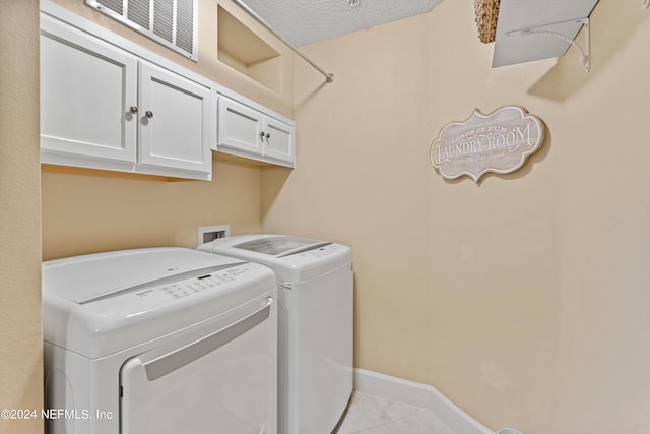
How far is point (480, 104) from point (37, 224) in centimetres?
191

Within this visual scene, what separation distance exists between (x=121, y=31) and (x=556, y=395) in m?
2.49

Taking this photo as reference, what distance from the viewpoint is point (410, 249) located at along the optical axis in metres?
1.95

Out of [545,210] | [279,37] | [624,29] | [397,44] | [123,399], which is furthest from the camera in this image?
[397,44]

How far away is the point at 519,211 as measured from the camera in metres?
1.46

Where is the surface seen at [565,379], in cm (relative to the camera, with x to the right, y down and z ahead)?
(105, 71, 126)

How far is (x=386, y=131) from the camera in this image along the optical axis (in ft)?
6.64

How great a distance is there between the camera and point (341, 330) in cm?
178

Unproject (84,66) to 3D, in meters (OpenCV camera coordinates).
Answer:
(-0.88, -0.55, 1.05)

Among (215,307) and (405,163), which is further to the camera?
(405,163)

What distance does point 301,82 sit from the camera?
7.66ft

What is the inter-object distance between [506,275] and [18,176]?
1879mm

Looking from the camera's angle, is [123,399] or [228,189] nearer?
[123,399]

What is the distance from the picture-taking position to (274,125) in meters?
2.08

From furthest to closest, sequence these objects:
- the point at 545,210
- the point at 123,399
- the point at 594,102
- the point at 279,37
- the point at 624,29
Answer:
1. the point at 279,37
2. the point at 545,210
3. the point at 594,102
4. the point at 624,29
5. the point at 123,399

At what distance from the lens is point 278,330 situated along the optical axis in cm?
141

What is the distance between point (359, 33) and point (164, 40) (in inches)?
53.3

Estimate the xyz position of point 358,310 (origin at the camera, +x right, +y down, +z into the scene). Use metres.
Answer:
(0.24, 0.69, 2.13)

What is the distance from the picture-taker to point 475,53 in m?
1.63

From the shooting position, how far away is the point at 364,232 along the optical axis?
6.90ft

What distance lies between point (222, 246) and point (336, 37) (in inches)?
69.1

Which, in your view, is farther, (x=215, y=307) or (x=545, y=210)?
(x=545, y=210)

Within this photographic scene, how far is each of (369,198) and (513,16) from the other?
1.24 meters
